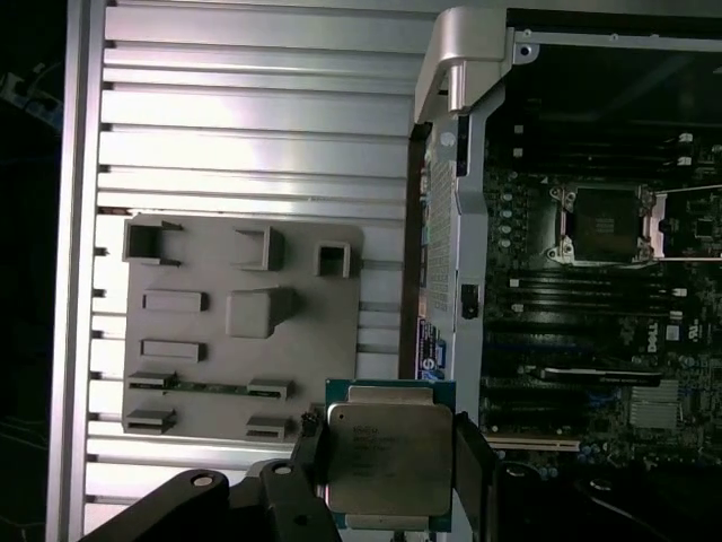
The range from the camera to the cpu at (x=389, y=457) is 150 mm.
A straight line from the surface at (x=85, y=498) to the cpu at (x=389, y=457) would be 423 mm long.
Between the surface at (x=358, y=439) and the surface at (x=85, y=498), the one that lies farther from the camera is the surface at (x=85, y=498).
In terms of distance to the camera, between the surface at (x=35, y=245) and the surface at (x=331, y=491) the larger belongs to the surface at (x=35, y=245).
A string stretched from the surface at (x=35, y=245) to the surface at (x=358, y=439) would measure 1422 mm.
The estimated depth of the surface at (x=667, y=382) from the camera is 397 mm.
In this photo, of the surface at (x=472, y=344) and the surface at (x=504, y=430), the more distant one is the surface at (x=504, y=430).
